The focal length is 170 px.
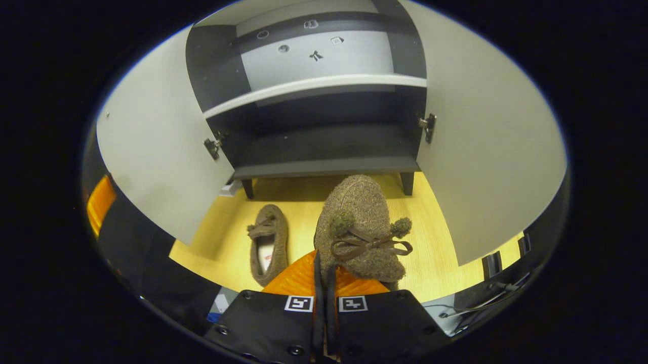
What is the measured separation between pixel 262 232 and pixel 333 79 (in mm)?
338

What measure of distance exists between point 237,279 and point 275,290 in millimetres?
326

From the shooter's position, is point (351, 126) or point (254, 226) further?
point (351, 126)

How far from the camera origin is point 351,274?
93mm

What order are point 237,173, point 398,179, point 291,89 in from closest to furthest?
1. point 291,89
2. point 237,173
3. point 398,179

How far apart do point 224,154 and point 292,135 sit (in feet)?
0.82

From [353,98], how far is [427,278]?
0.59 metres

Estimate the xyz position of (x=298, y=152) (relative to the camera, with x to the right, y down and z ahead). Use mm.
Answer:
(-73, -104, 432)

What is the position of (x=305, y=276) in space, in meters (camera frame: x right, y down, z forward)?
(-0.013, 0.069, 0.091)

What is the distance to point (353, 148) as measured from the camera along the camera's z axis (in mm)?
411

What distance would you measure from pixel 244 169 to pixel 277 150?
0.12m

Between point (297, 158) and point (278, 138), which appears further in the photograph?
point (278, 138)

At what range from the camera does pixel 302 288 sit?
0.250 feet

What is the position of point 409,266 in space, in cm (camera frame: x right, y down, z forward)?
(17.3, 18.7, 26.0)

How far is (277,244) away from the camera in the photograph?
0.29 m

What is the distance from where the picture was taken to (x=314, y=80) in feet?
0.65

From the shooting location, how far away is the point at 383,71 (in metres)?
0.33

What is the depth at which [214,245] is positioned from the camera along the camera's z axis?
0.35m

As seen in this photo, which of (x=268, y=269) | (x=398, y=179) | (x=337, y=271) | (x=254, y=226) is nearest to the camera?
(x=337, y=271)

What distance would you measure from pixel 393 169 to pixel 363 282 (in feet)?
0.98

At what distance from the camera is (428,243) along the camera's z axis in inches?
11.39

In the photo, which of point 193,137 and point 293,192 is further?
point 293,192

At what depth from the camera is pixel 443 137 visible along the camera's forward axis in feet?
0.63
